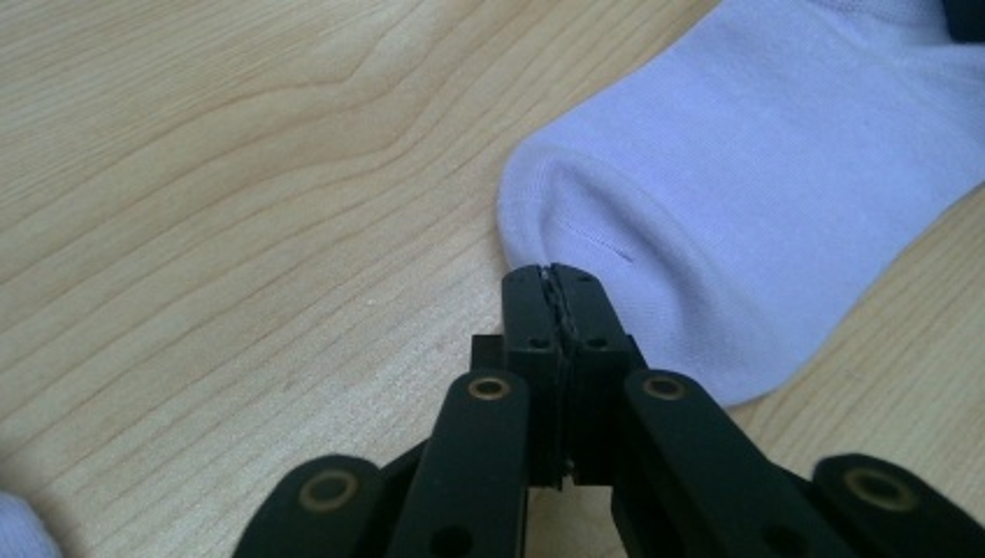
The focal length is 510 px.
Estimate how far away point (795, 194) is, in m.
0.116
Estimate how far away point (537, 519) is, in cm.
10.0
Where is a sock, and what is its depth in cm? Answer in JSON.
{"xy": [732, 187], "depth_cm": 11.5}
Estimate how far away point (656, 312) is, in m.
0.098
